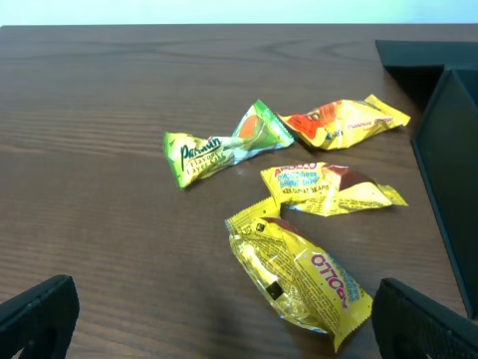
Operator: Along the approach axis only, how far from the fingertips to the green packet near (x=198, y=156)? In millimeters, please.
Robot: Roughly 202 mm.
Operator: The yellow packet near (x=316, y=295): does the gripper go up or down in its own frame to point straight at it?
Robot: Down.
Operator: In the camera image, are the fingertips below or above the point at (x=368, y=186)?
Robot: Below.
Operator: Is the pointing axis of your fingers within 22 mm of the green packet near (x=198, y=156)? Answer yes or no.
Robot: No.
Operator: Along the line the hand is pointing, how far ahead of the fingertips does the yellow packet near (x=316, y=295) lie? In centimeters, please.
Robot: Roughly 7.7 cm.
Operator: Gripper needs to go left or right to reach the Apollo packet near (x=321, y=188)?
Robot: Right.
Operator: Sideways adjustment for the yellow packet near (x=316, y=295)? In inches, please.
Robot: Right by 2.3 in.
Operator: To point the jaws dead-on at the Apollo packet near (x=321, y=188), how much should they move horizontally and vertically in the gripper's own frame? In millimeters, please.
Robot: Right by 81 mm / down by 51 mm.
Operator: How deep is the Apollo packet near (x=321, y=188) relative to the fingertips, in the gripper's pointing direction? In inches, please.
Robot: Roughly 6.5 in.
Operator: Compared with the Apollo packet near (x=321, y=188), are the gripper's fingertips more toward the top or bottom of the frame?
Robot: Bottom.
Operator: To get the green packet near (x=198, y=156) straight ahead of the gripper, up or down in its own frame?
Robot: Down.
